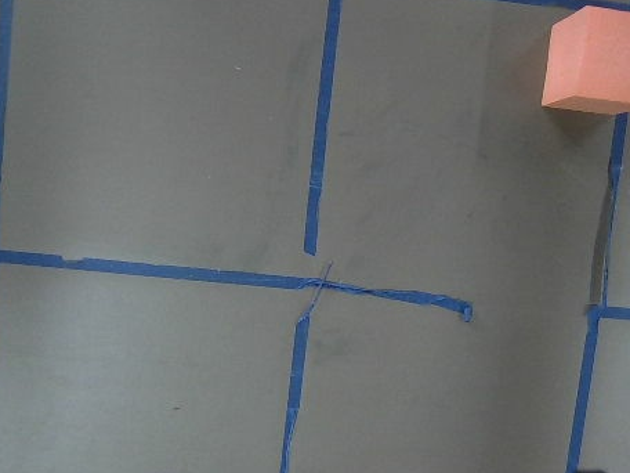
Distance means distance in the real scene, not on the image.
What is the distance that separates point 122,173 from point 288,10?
0.18 m

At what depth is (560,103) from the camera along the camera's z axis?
48.3 centimetres

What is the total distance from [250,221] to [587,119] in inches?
10.89

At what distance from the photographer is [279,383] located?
51.0 centimetres

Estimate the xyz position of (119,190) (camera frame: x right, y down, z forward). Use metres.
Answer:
(-0.149, -0.035, 0.494)

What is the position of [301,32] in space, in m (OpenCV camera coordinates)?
(-0.010, -0.154, 0.491)

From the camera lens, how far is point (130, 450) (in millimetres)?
509

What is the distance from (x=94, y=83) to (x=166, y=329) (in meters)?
0.20

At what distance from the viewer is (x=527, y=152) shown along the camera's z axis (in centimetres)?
50.5

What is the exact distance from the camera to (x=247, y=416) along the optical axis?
51.1 cm

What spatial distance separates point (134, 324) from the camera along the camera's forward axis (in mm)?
502

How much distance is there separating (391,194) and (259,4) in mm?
174

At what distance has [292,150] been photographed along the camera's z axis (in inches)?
19.58

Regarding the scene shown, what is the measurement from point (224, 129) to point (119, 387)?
21.9 cm

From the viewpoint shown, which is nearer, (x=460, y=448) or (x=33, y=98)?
(x=33, y=98)

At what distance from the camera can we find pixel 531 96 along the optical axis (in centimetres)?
50.2

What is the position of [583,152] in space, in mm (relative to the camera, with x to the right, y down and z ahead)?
(212, -66, 507)

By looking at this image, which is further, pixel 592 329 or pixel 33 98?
pixel 592 329

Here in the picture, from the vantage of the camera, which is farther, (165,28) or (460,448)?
(460,448)

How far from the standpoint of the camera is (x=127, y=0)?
48.4 centimetres

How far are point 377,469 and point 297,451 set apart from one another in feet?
0.22
